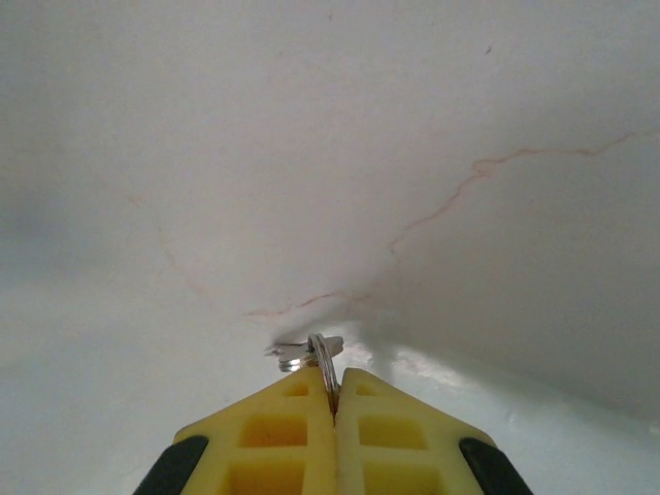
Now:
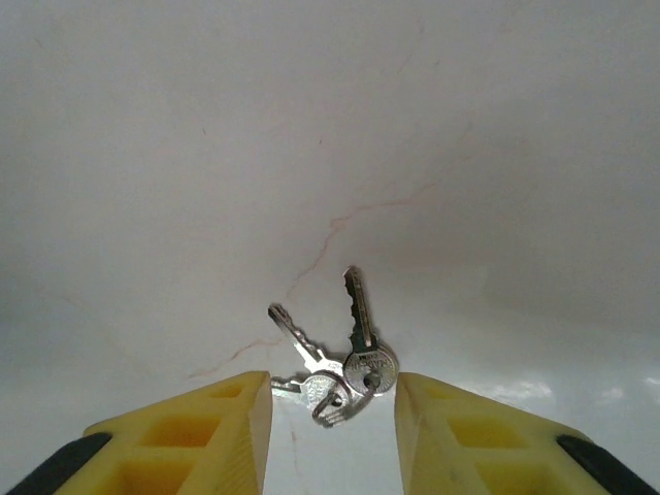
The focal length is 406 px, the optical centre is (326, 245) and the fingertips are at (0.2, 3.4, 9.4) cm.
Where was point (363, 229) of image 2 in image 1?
[515, 181]
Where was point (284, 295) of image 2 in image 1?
[384, 247]
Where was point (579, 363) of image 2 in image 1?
out of view
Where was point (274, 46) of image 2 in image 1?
out of view
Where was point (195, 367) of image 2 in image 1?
[258, 306]
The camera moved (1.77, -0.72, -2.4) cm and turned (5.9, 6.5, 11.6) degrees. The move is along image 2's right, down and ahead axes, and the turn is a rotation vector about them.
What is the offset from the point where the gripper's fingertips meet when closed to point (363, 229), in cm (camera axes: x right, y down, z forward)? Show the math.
In image 1: (515, 181)
Lens distortion: small
Without the rotation = (515, 181) rotated by (-5.9, -6.5, -11.6) degrees = (448, 195)
Disparity in x = 448 - 363 = 85 px
Pixels from centre = 448 - 326 = 122 px
Depth = (focal length · move right - pixels from centre · move ahead) / disparity = (406 · 1.77 - 122 · (-2.4)) / 85 = (718.62 - (-292.8)) / 85 = 1011.42 / 85 = 11.9 cm
Right of the camera = (x - centre x) · depth / focal length = (363 - 326) · 11.9 / 406 = 1.1 cm
Down from the camera = (y - centre y) · depth / focal length = (229 - 245) · 11.9 / 406 = -0.5 cm
Offset = (right, down, depth) - fingertips = (1.1, -0.5, 11.9) - (0.2, 3.4, 9.4) = (0.9, -3.9, 2.5) cm
Between the fingers? no
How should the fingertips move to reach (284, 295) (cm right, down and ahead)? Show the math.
In image 1: (384, 247)
Lens distortion: small
Without the rotation = (384, 247) rotated by (-5.9, -6.5, -11.6) degrees = (341, 281)
Disparity in x = 341 - 284 = 57 px
Pixels from centre = 341 - 326 = 15 px
Depth = (focal length · move right - pixels from centre · move ahead) / disparity = (406 · 1.77 - 15 · (-2.4)) / 57 = (718.62 - (-36)) / 57 = 754.62 / 57 = 13.2 cm
Right of the camera = (x - centre x) · depth / focal length = (284 - 326) · 13.2 / 406 = -1.4 cm
Down from the camera = (y - centre y) · depth / focal length = (295 - 245) · 13.2 / 406 = 1.6 cm
Offset = (right, down, depth) - fingertips = (-1.4, 1.6, 13.2) - (0.2, 3.4, 9.4) = (-1.6, -1.8, 3.8) cm
Between the fingers? no
